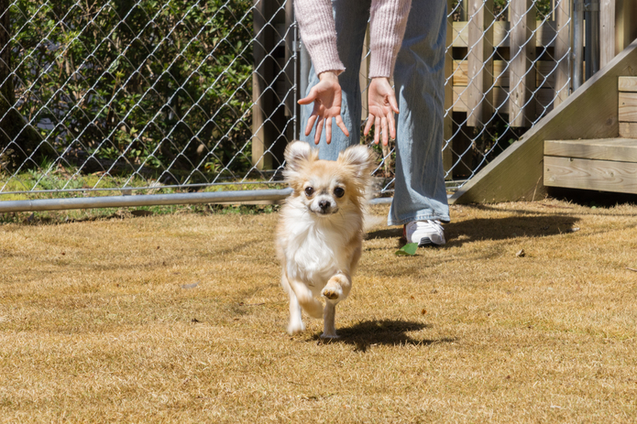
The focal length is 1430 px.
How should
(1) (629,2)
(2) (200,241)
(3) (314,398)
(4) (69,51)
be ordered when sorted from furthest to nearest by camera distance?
1. (4) (69,51)
2. (1) (629,2)
3. (2) (200,241)
4. (3) (314,398)

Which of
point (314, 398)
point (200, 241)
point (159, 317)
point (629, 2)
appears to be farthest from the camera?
point (629, 2)

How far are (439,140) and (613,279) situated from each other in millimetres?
2014

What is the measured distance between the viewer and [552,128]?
9.94 meters

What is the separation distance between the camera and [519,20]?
10.1 metres

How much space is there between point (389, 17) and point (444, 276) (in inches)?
53.1

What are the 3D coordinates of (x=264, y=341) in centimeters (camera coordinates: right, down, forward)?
(-17, 42, 459)

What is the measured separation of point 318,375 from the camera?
393cm

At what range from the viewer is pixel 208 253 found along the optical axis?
7527 mm

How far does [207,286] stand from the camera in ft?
20.3

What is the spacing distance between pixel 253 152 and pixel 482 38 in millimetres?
2254

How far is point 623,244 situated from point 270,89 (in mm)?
4746

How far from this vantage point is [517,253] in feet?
23.4

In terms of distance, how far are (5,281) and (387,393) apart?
303cm

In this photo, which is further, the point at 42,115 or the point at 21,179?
the point at 42,115

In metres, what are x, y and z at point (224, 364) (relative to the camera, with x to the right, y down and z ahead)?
(-0.27, 0.44, 4.11)

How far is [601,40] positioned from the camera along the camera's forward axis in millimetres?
10367

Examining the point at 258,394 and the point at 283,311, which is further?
the point at 283,311

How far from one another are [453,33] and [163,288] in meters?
5.59

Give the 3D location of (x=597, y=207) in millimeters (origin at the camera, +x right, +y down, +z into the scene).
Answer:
(1906, -31, 9758)

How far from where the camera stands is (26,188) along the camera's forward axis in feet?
32.6

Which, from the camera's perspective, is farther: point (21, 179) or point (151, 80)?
point (151, 80)

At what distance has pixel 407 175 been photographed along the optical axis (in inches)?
297
